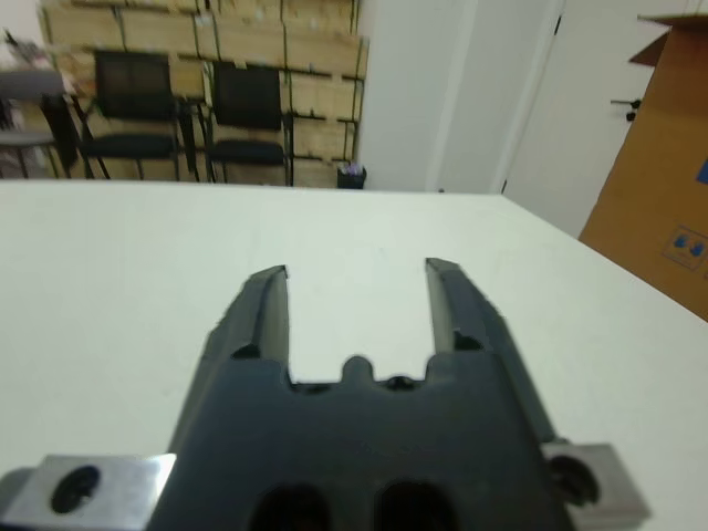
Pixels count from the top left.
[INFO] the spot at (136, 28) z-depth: 1.796m
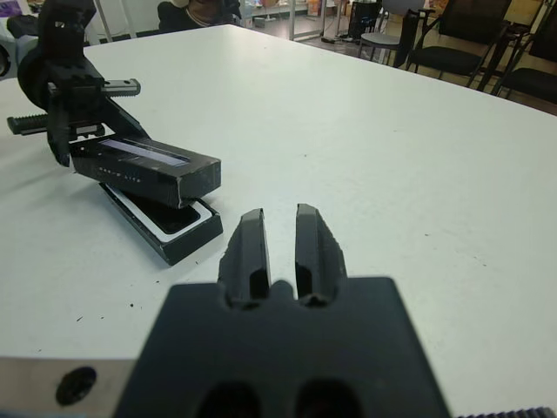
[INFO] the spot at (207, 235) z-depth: 0.203m
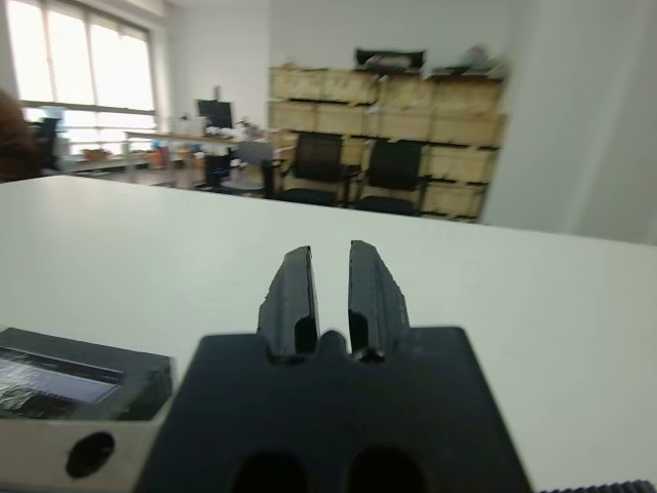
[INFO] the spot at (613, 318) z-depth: 0.301m
